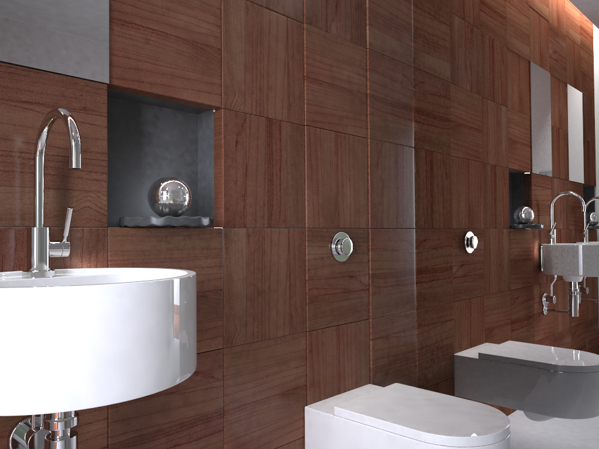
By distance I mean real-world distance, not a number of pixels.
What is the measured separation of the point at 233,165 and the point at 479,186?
36.7 inches

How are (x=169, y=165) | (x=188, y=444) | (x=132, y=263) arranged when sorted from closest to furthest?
(x=132, y=263) < (x=188, y=444) < (x=169, y=165)

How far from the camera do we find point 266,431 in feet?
4.81

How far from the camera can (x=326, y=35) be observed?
1.68 meters

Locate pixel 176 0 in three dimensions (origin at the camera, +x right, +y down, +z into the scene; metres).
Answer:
(-0.31, -0.56, 1.29)

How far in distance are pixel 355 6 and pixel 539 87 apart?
67cm

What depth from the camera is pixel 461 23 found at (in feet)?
6.23

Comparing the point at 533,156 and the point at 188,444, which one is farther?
the point at 533,156

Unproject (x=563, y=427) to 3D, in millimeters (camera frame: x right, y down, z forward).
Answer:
(838, 645, 1646)

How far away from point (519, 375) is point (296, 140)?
1083 mm

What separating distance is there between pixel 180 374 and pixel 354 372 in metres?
1.04

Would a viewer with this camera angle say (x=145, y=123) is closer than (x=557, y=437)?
Yes

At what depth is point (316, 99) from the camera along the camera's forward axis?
164 centimetres

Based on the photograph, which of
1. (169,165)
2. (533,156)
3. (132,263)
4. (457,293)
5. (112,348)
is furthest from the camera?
(457,293)

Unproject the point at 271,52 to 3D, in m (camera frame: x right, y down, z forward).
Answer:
(-0.08, -0.50, 1.51)

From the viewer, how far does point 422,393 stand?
161 cm

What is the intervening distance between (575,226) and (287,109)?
38.2 inches

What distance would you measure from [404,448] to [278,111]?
3.23 ft

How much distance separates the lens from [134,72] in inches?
47.2

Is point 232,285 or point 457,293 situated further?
point 457,293

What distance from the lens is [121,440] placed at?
45.6 inches

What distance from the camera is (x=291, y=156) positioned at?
61.4 inches

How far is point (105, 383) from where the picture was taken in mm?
712
